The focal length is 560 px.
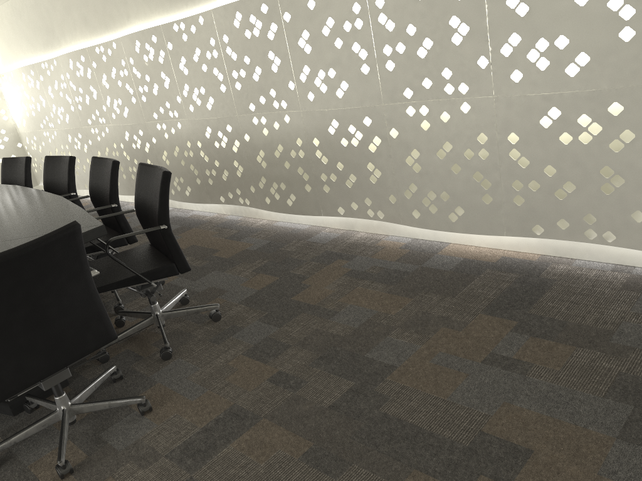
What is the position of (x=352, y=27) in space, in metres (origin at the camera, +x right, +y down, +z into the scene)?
(0.15, -1.05, 2.74)

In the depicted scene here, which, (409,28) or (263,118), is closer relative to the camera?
(409,28)

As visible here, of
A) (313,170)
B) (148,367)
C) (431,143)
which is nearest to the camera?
(148,367)

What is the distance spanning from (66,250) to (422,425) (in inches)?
48.6

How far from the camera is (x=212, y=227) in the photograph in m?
4.04

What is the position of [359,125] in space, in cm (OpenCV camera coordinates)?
(20, -61, 293)

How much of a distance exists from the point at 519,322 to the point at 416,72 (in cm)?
124

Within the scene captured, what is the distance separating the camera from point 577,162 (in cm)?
225

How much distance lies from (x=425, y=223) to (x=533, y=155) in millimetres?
691

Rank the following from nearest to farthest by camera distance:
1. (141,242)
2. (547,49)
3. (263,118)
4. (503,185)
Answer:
(547,49), (503,185), (263,118), (141,242)

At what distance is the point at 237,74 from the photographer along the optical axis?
11.7ft

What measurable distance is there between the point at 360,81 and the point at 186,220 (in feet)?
6.82

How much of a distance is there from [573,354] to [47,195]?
2.52 m

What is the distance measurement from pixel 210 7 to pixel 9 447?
2.70 m

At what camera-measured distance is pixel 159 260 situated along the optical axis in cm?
242

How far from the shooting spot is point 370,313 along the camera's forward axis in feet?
7.85

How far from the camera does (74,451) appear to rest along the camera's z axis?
190 centimetres

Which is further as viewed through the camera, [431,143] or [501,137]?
[431,143]

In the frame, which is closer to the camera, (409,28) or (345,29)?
(409,28)

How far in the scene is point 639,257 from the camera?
2.30 metres

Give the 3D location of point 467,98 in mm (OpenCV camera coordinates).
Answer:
(654, -637, 2483)

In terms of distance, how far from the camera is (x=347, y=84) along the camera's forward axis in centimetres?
299

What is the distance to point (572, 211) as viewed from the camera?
235 cm
